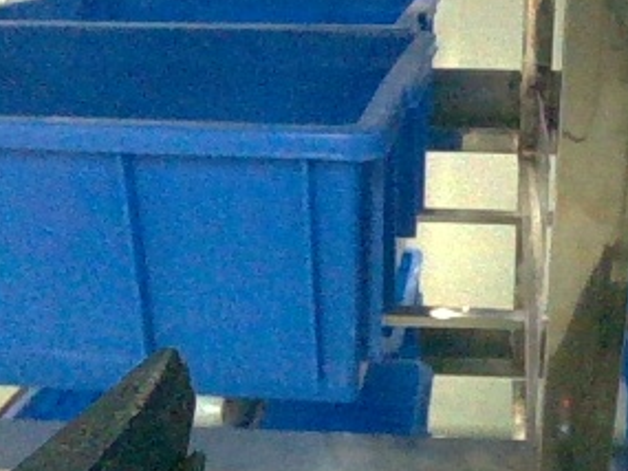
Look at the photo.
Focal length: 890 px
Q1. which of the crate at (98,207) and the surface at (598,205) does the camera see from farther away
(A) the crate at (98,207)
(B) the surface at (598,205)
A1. (A)

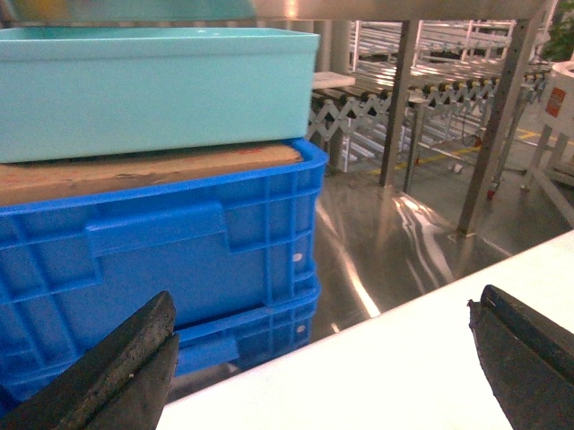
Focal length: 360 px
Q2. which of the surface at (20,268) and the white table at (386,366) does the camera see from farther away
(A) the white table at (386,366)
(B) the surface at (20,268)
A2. (A)

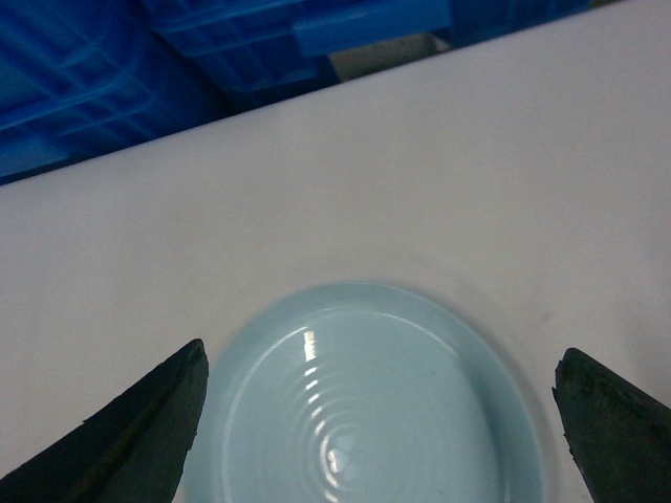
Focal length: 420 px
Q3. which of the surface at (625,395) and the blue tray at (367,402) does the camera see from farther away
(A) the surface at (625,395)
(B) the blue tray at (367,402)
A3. (B)

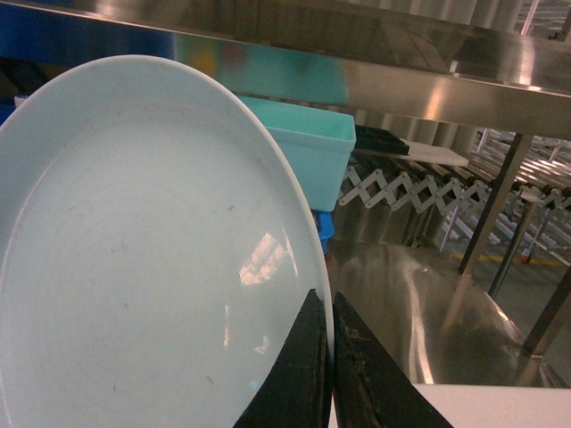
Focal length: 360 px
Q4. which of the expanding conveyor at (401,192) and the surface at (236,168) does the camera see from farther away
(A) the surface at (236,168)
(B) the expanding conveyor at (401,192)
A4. (B)

